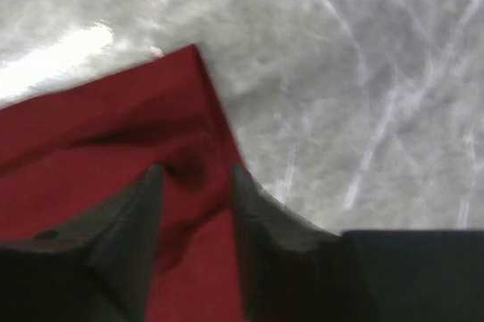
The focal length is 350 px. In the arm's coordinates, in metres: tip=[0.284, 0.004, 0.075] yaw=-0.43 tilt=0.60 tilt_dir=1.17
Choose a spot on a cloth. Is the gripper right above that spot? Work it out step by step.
Cloth: at (7, 174)
Spot straight below the gripper: (202, 130)
Error right in the picture ≈ -0.119 m
Error up in the picture ≈ -0.026 m
Picture right, in the arm's axes = (cos(yaw), sin(yaw)) = (cos(-0.43), sin(-0.43)) = (0.909, -0.417)
Picture up, in the arm's axes = (-sin(yaw), cos(yaw)) = (0.417, 0.909)
Move = error right * picture right + error up * picture up = -0.119 * (0.909, -0.417) + (-0.026) * (0.417, 0.909) = (-0.119, 0.026) m
Target = tip + move = (0.284, 0.004) + (-0.119, 0.026) = (0.165, 0.030) m
Distance to move = sqrt((-0.119)^2 + 0.026^2) = 0.122 m
Lined up (within 0.02 m)? 0.122 >= 0.02, so no
